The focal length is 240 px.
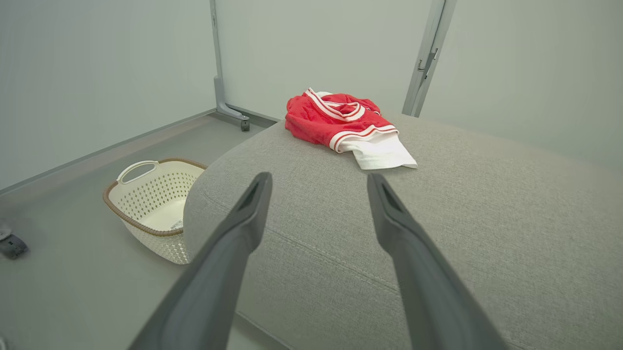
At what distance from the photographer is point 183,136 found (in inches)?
41.81

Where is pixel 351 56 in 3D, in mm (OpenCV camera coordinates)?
(140, -397, 850)

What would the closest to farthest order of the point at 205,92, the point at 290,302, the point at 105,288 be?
1. the point at 290,302
2. the point at 105,288
3. the point at 205,92

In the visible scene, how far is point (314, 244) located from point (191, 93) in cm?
99.2

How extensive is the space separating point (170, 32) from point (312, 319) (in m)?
1.026

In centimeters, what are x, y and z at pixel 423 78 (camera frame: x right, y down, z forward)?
(36.9, -29.8, 79.1)

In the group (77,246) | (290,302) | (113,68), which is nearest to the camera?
(290,302)

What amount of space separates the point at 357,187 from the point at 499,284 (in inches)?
7.13

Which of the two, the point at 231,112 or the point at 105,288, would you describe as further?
the point at 231,112

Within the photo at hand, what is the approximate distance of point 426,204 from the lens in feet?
0.986

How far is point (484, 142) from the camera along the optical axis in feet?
1.458

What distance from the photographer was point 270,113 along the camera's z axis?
1135 mm

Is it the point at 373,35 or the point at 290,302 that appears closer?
the point at 290,302

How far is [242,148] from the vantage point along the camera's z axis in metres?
0.421

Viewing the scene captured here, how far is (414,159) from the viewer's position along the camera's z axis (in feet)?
1.223

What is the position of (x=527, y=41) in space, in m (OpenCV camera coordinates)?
(0.588, -0.344, 0.624)

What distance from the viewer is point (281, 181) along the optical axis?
0.341 metres

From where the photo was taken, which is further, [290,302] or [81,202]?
[81,202]

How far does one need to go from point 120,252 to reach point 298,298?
50.2cm

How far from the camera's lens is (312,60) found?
0.920 m

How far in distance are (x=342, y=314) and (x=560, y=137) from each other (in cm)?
85.5

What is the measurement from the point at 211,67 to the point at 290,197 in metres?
0.983

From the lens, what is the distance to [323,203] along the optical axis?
31.0cm
